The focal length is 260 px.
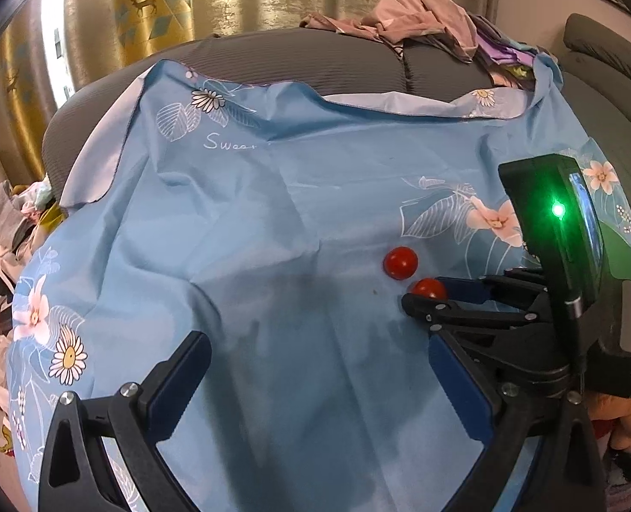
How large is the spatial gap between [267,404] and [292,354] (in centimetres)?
4.3

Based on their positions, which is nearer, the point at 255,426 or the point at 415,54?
the point at 255,426

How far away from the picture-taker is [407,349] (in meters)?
0.184

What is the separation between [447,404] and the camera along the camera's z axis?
0.152 m

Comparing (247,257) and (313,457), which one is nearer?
(313,457)

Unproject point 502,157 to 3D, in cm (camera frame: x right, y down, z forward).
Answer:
(34.2, -18.3, 36.7)

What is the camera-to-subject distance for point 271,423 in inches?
5.90

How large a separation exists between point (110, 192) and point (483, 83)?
0.823 meters

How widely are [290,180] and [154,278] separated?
195 millimetres

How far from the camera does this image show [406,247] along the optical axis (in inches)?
8.77

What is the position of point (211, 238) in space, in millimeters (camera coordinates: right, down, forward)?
(-96, -16, 229)

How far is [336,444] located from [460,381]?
0.109 meters

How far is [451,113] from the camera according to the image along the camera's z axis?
0.430 m

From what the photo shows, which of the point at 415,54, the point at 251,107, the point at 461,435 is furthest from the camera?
the point at 415,54

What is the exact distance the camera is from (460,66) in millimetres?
422

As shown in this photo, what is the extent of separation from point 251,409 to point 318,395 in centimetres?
4.8

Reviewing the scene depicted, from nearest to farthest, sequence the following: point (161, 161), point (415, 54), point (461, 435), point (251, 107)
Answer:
point (461, 435) → point (161, 161) → point (251, 107) → point (415, 54)

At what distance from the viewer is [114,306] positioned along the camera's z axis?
19.3 centimetres

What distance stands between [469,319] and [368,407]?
0.091m

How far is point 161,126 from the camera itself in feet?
1.025

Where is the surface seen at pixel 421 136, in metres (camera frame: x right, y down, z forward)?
(0.189, -0.218, 0.412)

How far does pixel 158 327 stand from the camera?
0.562ft
